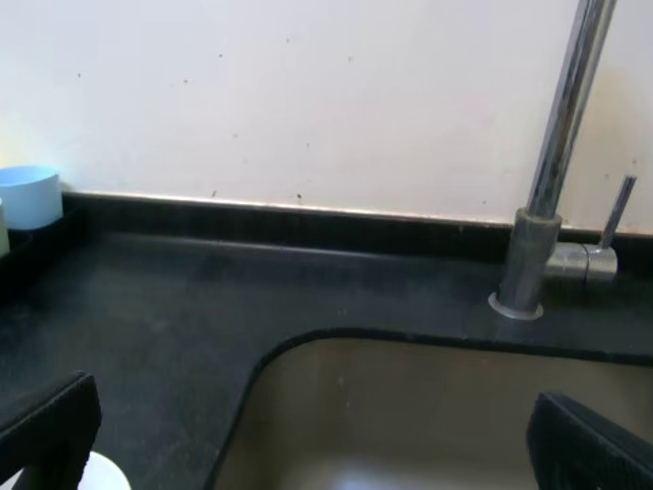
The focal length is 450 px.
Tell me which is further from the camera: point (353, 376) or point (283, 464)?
point (353, 376)

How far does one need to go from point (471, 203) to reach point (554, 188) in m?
0.118

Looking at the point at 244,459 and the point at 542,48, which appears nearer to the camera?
the point at 244,459

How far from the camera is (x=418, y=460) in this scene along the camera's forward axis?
277mm

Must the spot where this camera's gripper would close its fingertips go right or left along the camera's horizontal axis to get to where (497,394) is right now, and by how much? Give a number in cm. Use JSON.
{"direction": "right", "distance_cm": 12.8}

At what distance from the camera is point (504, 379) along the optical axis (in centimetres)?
34.2

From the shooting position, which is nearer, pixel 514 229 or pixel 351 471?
pixel 351 471

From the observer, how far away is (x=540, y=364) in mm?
354

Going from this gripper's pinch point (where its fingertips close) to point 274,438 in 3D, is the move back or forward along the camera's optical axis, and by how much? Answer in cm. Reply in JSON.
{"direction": "forward", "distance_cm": 19.1}

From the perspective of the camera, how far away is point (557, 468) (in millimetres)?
89

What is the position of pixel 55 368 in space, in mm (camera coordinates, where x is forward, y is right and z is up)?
(324, -203, -92)

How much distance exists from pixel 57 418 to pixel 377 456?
9.28 inches

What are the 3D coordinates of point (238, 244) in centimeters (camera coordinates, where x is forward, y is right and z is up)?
(50.3, -10.0, 0.1)

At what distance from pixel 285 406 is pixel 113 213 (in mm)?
325

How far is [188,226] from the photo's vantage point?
1.648 ft

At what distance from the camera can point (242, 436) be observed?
0.934 ft

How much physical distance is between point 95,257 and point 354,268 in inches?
10.90

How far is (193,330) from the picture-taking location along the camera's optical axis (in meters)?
0.368

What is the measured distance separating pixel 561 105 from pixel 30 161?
0.543 metres

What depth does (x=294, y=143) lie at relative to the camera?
1.518ft

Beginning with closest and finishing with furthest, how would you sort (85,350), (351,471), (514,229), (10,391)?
(351,471) < (10,391) < (85,350) < (514,229)

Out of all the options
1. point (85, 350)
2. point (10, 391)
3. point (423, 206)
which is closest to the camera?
point (10, 391)

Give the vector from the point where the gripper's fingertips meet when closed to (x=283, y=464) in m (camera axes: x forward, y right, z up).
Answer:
(0.174, -0.024, -0.100)

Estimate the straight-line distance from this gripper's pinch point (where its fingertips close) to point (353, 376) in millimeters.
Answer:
251

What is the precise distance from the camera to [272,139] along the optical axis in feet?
1.522

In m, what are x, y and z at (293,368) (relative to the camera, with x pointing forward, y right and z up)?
(0.339, -0.026, -0.094)

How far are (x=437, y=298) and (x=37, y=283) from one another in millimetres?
383
